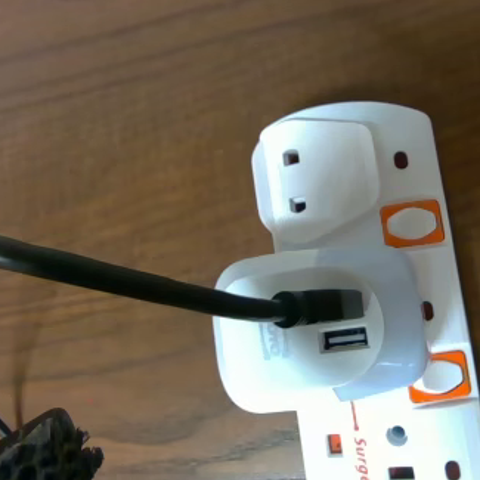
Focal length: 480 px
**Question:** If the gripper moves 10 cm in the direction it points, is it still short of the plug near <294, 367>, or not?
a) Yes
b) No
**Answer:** b)

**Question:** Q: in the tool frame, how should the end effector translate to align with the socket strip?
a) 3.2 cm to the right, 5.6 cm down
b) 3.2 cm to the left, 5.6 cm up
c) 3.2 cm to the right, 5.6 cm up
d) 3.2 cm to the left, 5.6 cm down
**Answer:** a)

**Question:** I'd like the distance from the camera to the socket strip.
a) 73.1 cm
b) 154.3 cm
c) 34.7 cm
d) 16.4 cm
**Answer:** d)

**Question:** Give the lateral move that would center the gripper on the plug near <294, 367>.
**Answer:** 0.2 cm to the left

